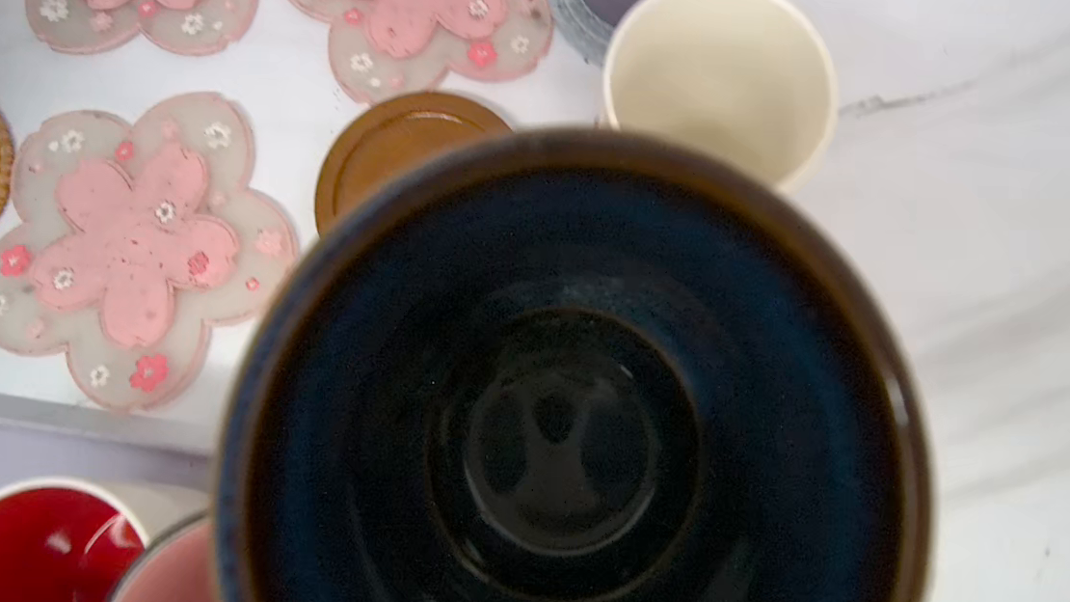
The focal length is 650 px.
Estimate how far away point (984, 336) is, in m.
0.321
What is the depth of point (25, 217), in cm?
32.5
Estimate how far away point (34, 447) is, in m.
0.301
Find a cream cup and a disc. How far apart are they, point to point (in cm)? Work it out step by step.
Cream cup: pixel (718, 80), depth ≈ 26.0 cm
Disc: pixel (392, 140), depth ≈ 32.6 cm
Offset across the image ≈ 14.7 cm
Depth offset = 32.6 − 26.0 = 6.6 cm
Straight-line distance = √(offset across the image² + depth offset²) = √(14.7² + 6.6²) = 16.1 cm
